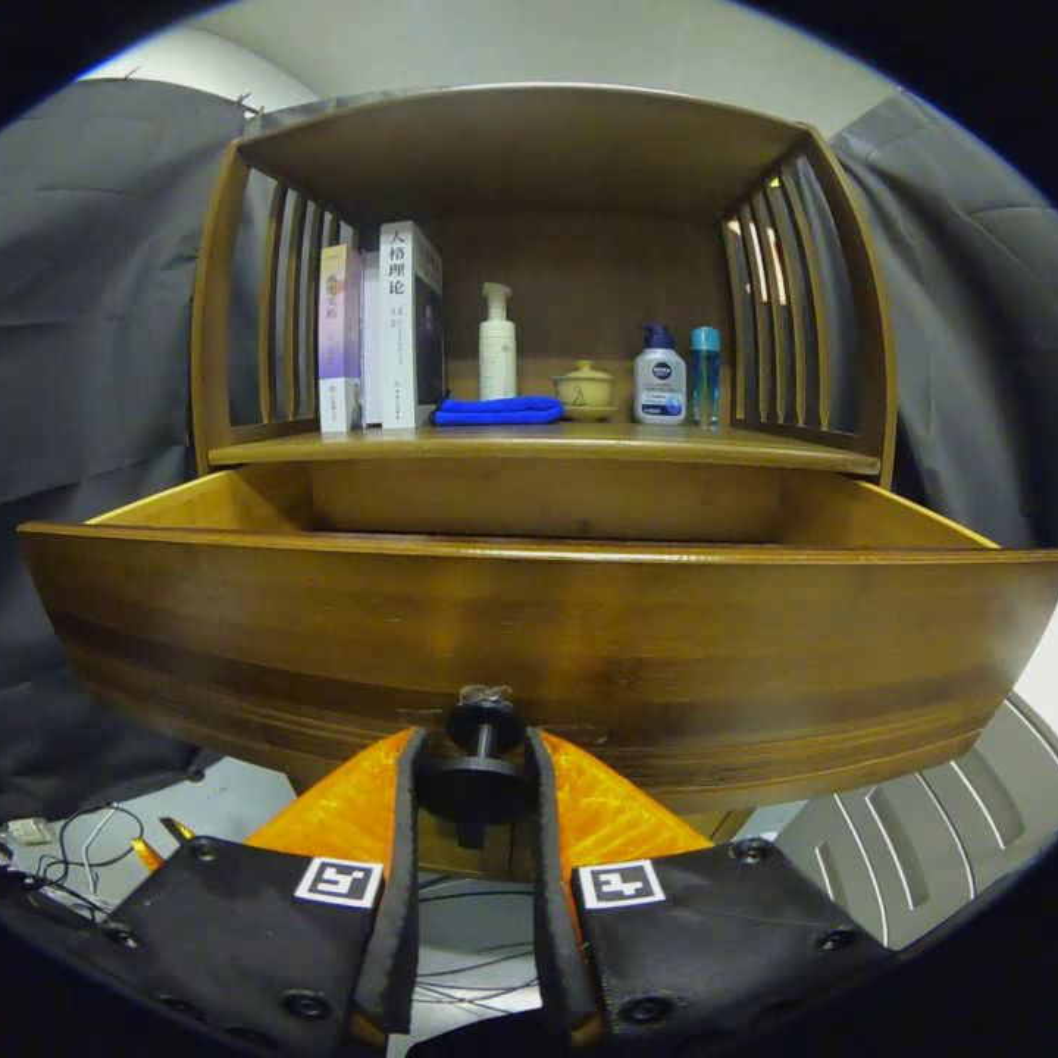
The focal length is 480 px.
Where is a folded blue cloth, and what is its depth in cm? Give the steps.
Position in the image: (497, 410)
Endpoints: (433, 414), (563, 409)
Size in the image = sqrt((563 - 433)**2 + (414 - 409)**2) = 130 px
Real size ~ 13.4 cm
Distance = focal length * real size / size in the image = 480 * 13.4 / 130 = 49.5 cm
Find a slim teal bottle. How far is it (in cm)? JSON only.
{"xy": [704, 375], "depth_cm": 49.6}
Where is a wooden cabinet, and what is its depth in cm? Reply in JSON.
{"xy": [551, 265], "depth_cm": 54.6}
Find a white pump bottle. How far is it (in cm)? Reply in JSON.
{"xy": [497, 346], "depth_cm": 50.4}
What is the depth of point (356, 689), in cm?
15.9
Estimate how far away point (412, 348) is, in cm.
43.9
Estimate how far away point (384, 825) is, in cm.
8.6
